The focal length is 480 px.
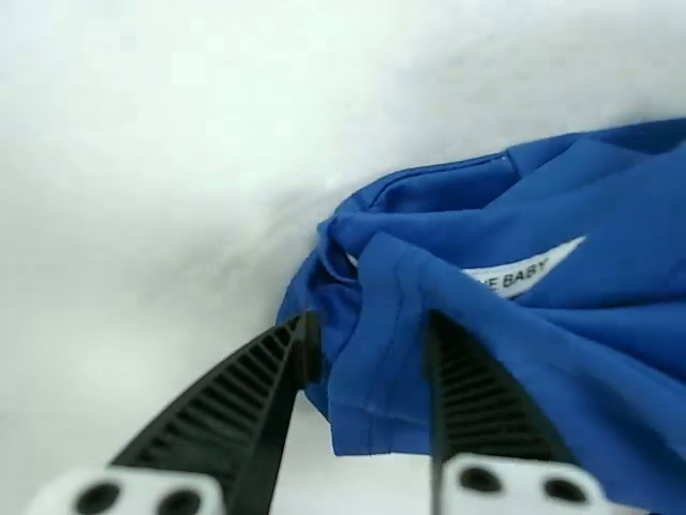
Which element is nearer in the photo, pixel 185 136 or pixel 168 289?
pixel 185 136

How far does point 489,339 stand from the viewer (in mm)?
123

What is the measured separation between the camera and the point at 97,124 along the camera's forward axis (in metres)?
0.136

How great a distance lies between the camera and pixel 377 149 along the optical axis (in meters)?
0.144

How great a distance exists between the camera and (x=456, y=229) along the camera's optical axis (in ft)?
0.437

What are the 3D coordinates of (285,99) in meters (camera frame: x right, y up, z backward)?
(-0.016, 0.044, -0.135)

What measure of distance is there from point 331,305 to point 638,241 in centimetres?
8.4

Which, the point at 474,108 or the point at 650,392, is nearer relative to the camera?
the point at 650,392

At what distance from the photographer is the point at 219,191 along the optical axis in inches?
5.79

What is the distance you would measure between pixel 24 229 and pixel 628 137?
18.3cm

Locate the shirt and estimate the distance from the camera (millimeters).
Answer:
[556, 354], 121 millimeters

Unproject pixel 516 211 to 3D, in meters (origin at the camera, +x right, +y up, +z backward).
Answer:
(0.047, 0.012, -0.131)

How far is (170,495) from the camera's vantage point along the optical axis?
0.237ft

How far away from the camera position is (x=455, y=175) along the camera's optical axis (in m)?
0.144

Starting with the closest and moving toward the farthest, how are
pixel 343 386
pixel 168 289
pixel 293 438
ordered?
1. pixel 343 386
2. pixel 168 289
3. pixel 293 438

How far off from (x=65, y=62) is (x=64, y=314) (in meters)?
0.084

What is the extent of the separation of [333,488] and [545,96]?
186 millimetres

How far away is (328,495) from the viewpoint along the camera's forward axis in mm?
227
